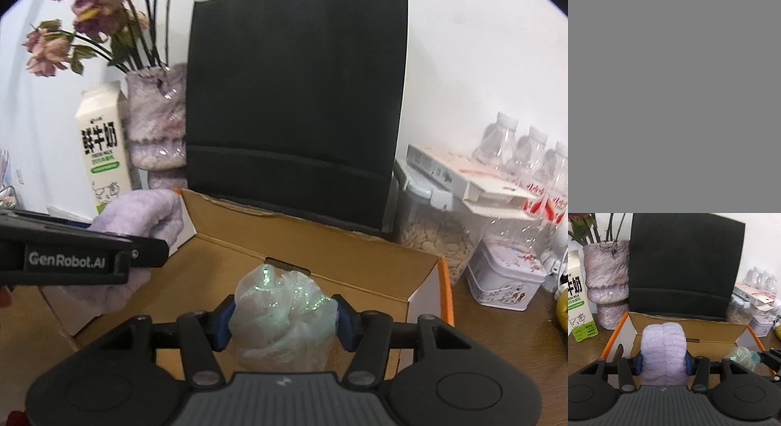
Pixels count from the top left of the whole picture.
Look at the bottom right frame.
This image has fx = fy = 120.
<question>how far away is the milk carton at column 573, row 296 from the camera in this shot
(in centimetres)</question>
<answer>20.2 cm.</answer>
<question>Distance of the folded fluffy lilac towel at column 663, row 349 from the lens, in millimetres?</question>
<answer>122 mm.</answer>
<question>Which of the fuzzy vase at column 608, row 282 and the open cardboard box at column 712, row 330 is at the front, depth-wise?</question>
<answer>The fuzzy vase.</answer>
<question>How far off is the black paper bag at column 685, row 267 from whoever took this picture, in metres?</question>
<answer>0.250 m.</answer>
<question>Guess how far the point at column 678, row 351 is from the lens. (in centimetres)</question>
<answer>12.3 cm.</answer>
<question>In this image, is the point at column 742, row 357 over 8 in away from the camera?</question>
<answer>No.</answer>
